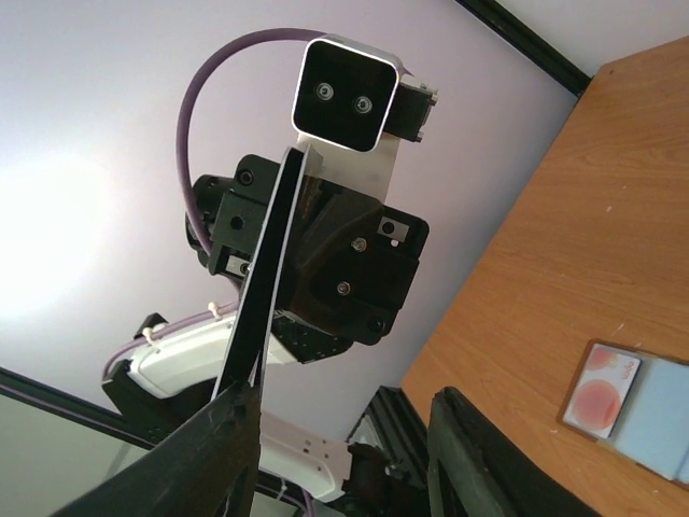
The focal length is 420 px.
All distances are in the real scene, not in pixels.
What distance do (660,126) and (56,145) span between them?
0.91m

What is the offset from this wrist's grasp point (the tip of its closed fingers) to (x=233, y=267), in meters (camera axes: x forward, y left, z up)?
(0.122, 0.059, 0.027)

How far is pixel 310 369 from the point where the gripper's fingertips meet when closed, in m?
0.80

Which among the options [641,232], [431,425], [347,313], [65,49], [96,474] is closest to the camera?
[431,425]

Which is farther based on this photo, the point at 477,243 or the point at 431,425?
the point at 477,243

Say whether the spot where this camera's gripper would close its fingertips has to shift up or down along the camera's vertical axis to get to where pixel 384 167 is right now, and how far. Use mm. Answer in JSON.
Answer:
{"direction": "up", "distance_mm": 76}

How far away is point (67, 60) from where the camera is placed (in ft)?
2.21

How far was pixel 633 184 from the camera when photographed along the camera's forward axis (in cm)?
55.1

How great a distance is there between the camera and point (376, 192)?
210 millimetres

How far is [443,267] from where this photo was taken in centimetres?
86.8

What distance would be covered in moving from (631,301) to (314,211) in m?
0.45

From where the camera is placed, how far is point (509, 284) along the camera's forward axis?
676mm

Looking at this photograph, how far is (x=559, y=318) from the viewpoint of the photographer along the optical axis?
0.55 meters

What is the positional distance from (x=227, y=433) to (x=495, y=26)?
895 mm

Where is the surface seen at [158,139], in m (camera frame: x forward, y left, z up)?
(0.721, 0.319, 0.201)

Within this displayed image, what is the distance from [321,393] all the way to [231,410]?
845 mm

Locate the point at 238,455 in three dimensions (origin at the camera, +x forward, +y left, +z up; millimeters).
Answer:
(78, 20, -37)

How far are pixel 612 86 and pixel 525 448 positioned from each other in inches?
23.61

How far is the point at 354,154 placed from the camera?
201mm

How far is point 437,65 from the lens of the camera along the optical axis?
2.584 ft

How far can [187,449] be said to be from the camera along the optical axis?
6.2cm

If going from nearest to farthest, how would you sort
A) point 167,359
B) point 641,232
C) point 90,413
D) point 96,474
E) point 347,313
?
point 347,313, point 167,359, point 641,232, point 90,413, point 96,474

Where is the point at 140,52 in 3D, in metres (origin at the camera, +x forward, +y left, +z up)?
(0.691, 0.337, 0.338)

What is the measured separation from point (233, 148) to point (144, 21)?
0.24 meters

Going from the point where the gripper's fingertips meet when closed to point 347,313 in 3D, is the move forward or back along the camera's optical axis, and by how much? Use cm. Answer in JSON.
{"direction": "forward", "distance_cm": 10.4}

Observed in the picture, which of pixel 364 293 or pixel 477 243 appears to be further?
pixel 477 243

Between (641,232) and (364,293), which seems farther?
(641,232)
